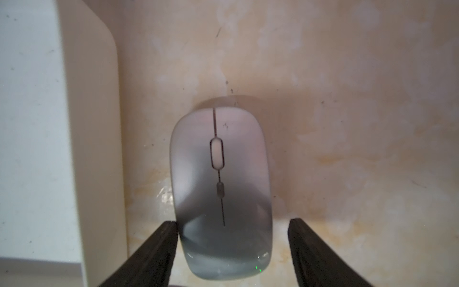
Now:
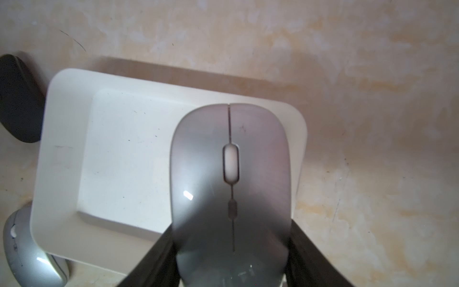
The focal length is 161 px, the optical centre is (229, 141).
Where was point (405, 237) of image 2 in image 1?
[326, 193]
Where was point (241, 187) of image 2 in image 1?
moved
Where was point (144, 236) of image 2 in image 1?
out of view
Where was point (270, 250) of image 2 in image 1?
moved
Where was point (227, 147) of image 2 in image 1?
moved
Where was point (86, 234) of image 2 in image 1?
out of view
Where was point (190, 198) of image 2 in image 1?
moved
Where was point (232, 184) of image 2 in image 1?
moved
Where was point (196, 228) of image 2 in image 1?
moved
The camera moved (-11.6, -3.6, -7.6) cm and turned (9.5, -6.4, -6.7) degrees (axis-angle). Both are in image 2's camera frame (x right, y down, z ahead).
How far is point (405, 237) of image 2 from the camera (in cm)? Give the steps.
Same point in image 1: (326, 193)
Lens distortion: small, but non-square pixels can throw off triangulation
Depth by eye ≈ 17.5 cm
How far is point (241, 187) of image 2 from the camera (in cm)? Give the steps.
Same point in image 1: it moved, so can't triangulate
Depth by eye ≈ 6.9 cm
